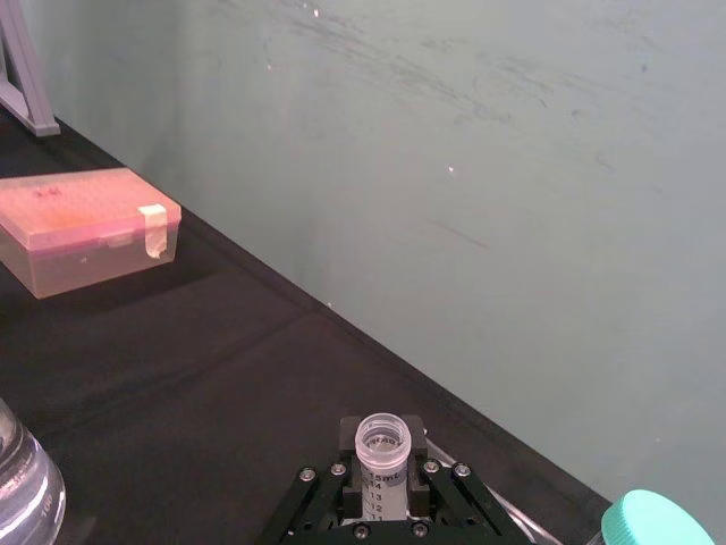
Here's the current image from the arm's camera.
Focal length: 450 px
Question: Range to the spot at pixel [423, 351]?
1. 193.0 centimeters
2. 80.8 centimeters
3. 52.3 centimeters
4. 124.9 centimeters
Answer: 2

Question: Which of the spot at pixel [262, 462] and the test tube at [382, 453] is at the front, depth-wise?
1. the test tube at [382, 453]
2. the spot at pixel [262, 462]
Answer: 1

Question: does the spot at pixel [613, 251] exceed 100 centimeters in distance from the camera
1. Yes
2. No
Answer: 2

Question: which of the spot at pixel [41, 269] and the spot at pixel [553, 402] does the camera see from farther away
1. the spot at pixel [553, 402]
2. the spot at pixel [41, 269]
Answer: 1

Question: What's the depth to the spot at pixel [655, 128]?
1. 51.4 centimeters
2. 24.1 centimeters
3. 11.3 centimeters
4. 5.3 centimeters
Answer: 1

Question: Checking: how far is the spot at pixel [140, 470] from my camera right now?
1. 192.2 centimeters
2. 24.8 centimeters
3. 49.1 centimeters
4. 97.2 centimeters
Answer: 2

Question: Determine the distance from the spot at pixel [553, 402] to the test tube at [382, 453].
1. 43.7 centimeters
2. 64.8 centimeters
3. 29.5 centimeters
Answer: 2

